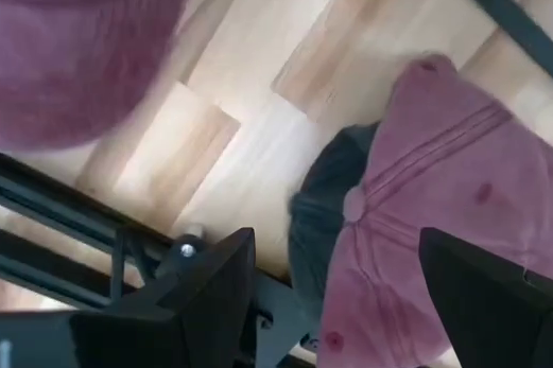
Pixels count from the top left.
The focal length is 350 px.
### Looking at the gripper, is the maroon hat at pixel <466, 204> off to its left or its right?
right

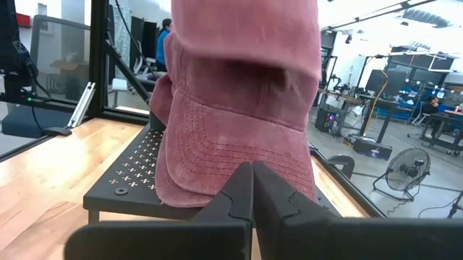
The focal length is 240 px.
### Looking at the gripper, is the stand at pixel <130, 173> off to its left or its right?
left

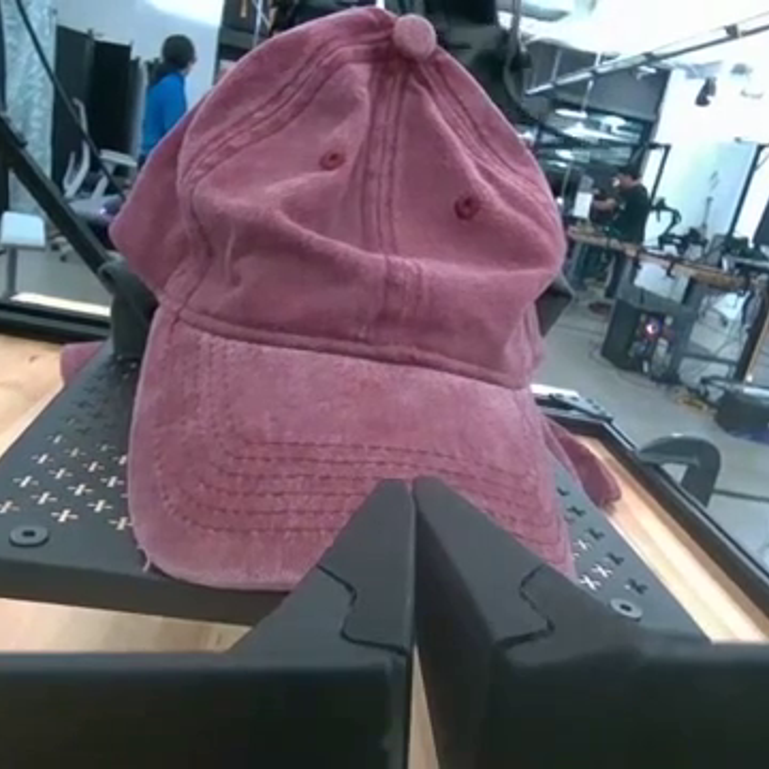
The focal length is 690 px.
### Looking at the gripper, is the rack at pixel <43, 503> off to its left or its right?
left

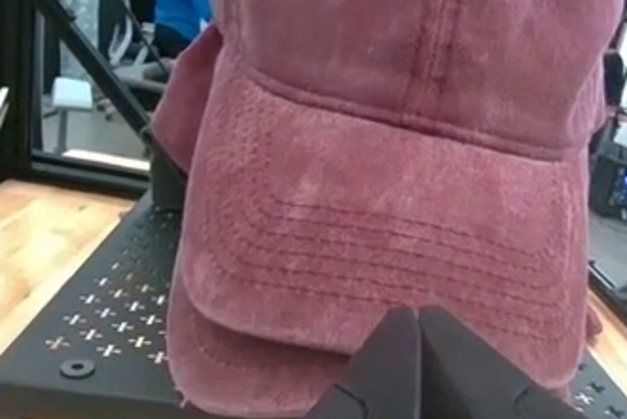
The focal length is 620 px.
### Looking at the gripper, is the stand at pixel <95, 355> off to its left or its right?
left

